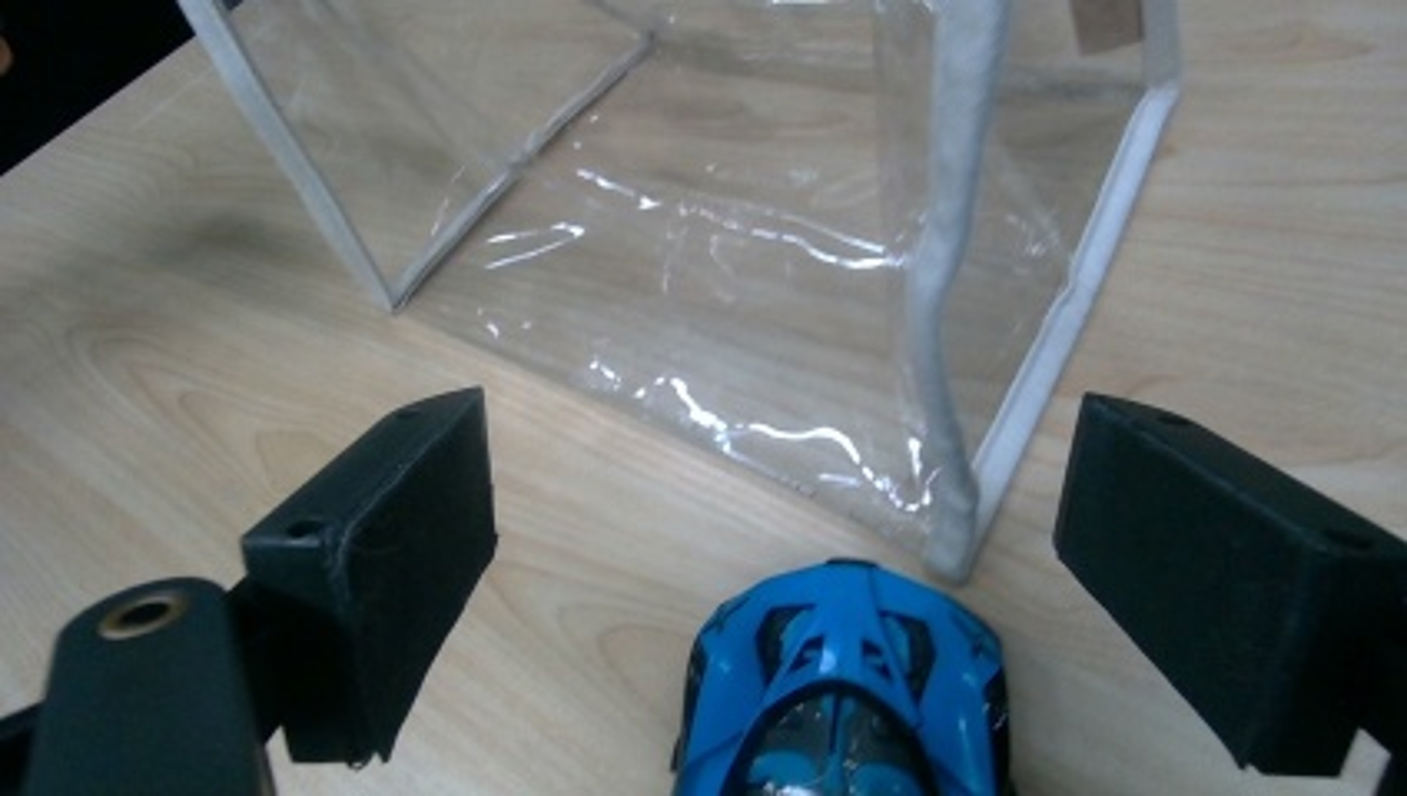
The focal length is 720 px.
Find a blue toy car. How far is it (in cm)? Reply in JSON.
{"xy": [847, 684], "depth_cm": 15.0}
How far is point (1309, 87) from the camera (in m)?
0.24
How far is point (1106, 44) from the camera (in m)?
0.28
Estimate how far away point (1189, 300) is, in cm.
20.8
